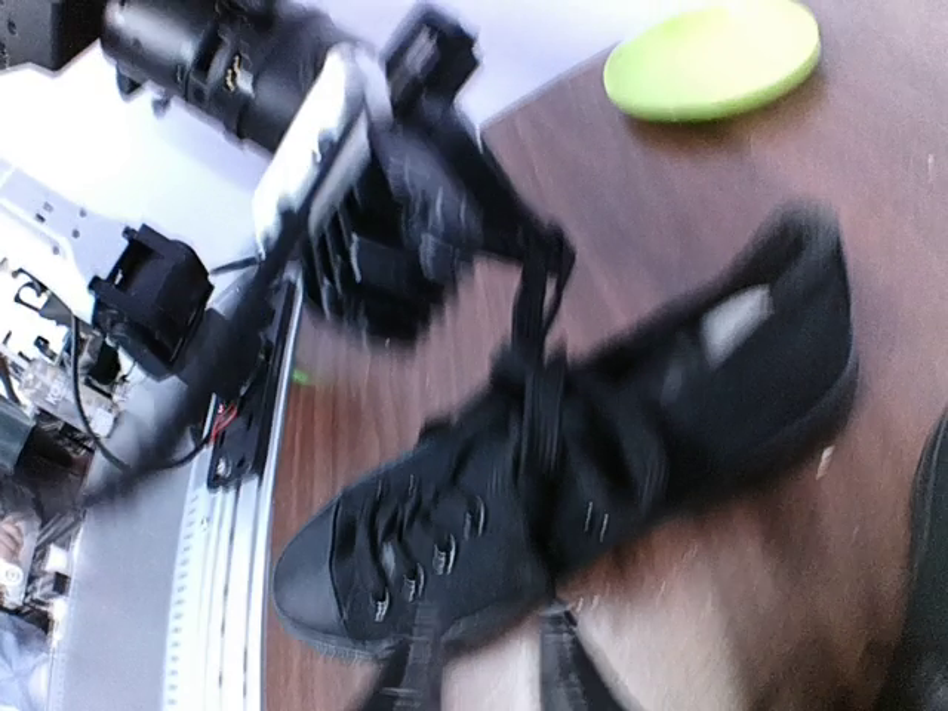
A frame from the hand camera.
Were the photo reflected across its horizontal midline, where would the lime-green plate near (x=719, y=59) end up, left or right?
right
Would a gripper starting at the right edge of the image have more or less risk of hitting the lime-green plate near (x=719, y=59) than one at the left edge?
more
